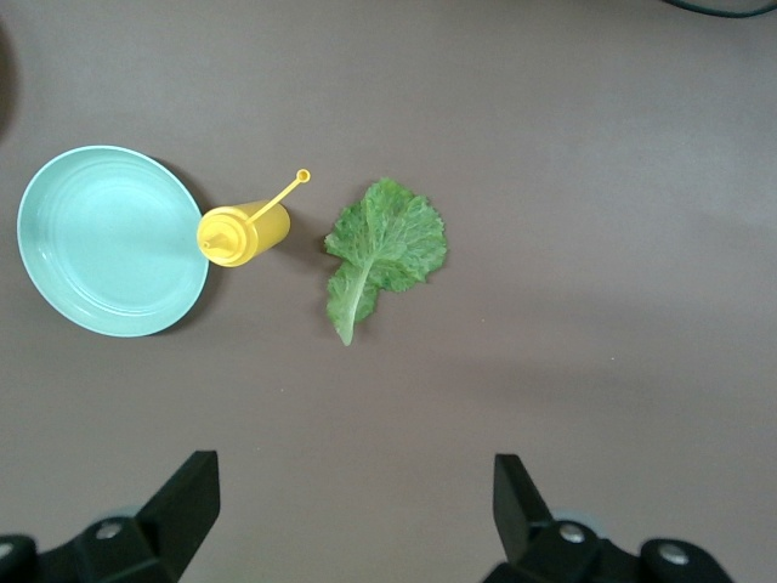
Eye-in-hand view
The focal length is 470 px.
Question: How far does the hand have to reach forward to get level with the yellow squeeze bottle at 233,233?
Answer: 201 mm.

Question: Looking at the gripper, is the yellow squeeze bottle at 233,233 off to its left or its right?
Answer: Left.

